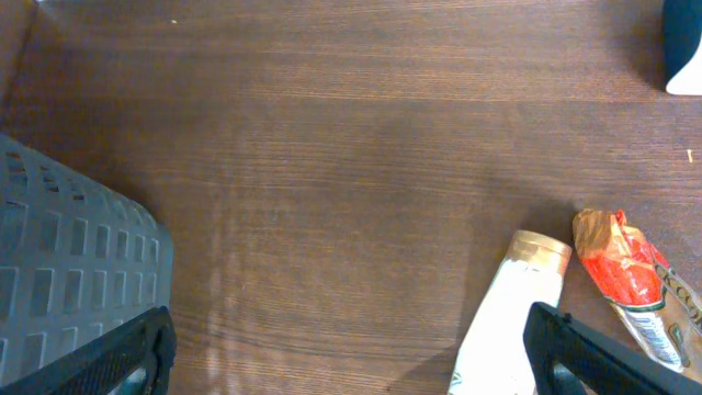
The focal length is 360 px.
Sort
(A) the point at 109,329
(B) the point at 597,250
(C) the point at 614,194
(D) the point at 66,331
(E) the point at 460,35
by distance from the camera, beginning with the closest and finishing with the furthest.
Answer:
1. (D) the point at 66,331
2. (A) the point at 109,329
3. (B) the point at 597,250
4. (C) the point at 614,194
5. (E) the point at 460,35

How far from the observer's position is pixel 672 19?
365 mm

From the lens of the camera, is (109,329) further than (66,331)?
Yes

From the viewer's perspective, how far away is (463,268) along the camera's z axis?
1.135 feet

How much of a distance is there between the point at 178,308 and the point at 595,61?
0.52m

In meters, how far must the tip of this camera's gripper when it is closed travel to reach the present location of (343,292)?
0.27

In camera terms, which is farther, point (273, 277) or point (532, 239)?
point (273, 277)

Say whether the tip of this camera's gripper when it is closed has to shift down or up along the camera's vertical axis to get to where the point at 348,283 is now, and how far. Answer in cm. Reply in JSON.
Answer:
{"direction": "down", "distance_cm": 5.1}

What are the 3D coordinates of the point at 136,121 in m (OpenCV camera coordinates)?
(-0.264, -0.095, 0.433)

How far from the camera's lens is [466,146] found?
14.78 inches

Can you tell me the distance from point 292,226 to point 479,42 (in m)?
0.29

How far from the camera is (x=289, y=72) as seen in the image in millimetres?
423

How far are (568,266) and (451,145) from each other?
0.532 feet

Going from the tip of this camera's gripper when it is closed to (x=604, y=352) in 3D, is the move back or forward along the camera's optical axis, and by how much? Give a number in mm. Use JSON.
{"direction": "back", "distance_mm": 28}

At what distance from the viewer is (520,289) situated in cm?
30.5

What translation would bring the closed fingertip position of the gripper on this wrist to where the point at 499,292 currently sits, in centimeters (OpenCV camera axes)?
(13.1, 4.9, 21.9)

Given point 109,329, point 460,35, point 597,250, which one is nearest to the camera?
point 109,329

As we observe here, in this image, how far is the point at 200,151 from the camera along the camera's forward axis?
412 millimetres

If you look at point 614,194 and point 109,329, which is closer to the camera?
point 109,329

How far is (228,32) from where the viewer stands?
0.45 metres

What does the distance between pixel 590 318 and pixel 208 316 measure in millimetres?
367

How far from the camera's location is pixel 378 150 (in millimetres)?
386

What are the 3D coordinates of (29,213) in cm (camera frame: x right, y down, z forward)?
(-18.3, 0.8, 20.0)

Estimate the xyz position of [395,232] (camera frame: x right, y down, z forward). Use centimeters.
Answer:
(4.4, 3.4, 36.2)

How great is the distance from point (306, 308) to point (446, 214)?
16.9 cm

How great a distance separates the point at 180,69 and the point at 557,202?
46.0 cm

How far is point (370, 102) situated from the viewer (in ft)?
1.32
